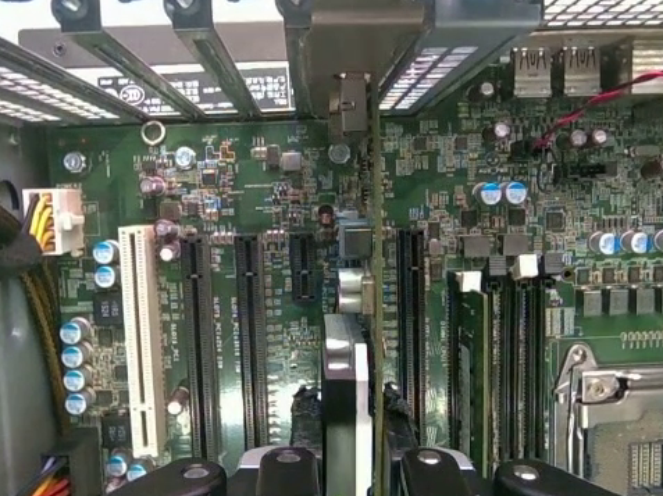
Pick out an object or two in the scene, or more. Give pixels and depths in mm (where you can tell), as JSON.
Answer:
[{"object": "motherboard", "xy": [544, 224], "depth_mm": 214}, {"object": "gpu", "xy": [348, 463]}]

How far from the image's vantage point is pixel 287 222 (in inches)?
8.27

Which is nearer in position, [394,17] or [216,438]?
[394,17]

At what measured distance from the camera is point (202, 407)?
213 millimetres

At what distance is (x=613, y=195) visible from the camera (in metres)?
0.214

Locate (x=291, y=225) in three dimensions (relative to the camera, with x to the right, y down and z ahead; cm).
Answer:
(-1.6, -0.9, 21.0)

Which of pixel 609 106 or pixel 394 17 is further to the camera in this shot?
pixel 609 106

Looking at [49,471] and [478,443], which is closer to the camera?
[49,471]

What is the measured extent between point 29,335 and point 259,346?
0.085 metres

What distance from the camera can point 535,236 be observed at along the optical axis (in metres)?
0.214

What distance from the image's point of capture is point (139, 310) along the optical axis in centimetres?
20.0

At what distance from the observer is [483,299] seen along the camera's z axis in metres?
0.191

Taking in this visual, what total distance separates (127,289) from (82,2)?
0.400 feet

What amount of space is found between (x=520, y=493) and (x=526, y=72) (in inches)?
5.82

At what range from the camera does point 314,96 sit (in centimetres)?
16.6

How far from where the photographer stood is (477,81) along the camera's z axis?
0.653 ft

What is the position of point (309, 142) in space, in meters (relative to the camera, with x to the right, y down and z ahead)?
(-0.009, -0.040, 0.208)

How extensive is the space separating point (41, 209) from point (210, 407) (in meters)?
0.096
